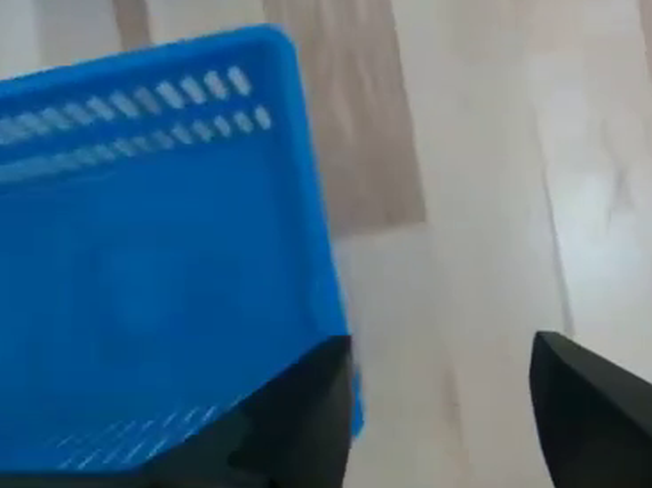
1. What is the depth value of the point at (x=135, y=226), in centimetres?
Looks like 22.7 centimetres.
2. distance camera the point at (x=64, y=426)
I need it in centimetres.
Somewhere near 22.5 centimetres.
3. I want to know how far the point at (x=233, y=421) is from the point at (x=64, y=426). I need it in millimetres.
About 184 millimetres apart.
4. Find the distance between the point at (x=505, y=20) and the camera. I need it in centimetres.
Roughly 21.0 centimetres from the viewpoint.
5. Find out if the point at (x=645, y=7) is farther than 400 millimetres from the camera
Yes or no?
No
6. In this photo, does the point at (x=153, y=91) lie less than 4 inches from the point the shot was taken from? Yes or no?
No
